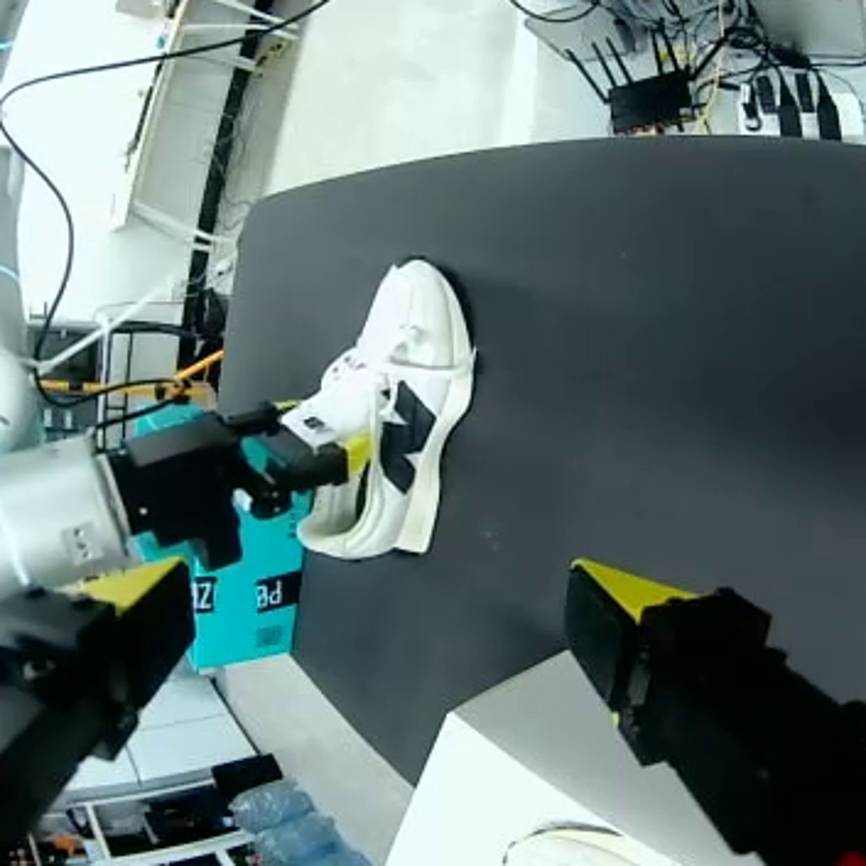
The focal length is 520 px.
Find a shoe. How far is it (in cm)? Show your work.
Pixel: (391, 401)
Opposite edges: (335, 555), (420, 260)
Size in pixels = √((420 − 335)² + (555 − 260)²) = 307 px
Real size ≈ 28.3 cm
Depth = focal length × real size / size in pixels = 520 × 28.3 / 307 = 47.9 cm
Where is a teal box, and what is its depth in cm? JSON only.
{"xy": [244, 602], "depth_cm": 63.6}
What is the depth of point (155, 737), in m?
2.440
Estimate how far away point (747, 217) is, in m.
0.267
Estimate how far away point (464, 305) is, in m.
0.474
